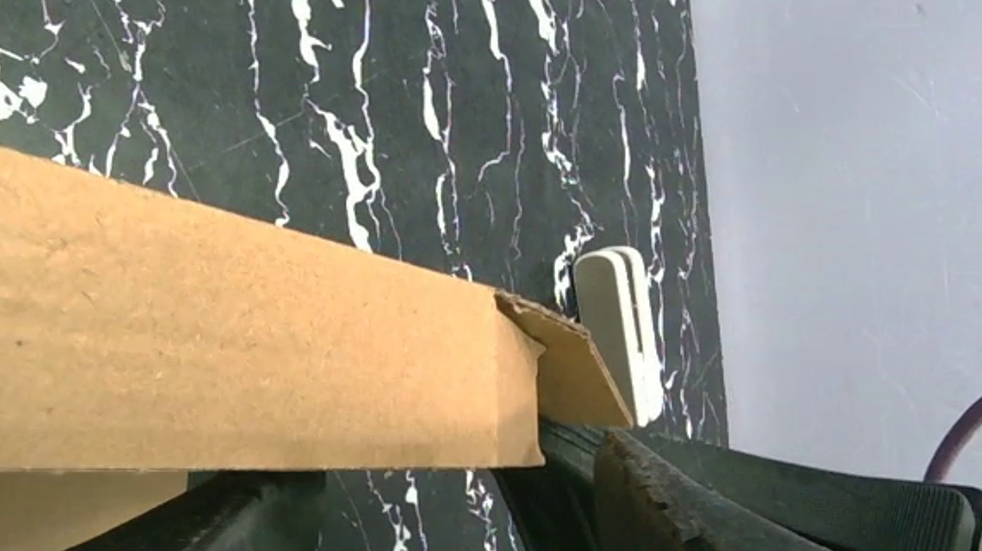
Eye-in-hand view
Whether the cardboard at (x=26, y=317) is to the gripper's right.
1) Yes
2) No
2) No
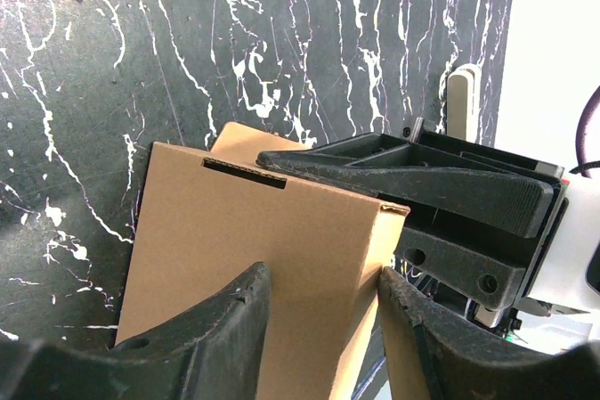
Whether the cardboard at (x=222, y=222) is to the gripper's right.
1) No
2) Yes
1) No
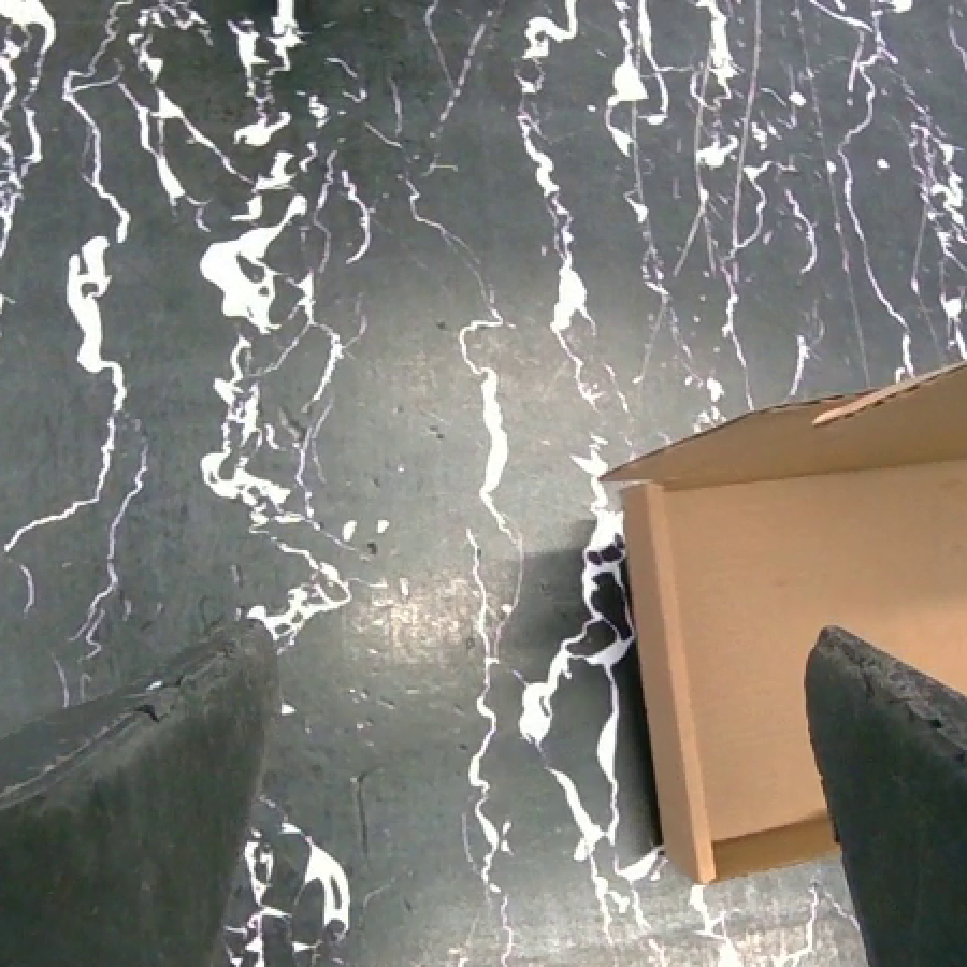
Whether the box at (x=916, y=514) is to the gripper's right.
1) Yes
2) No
1) Yes
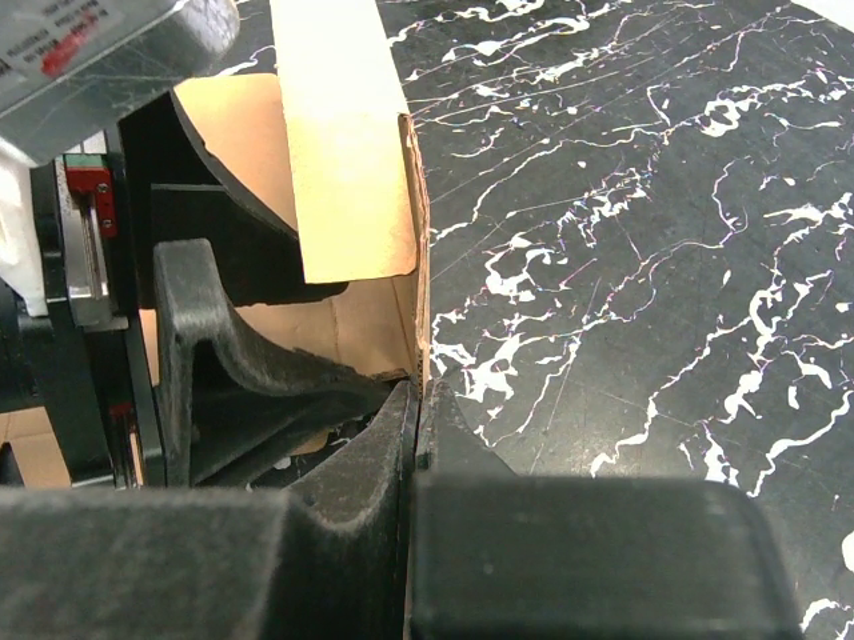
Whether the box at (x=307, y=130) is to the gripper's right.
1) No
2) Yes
1) No
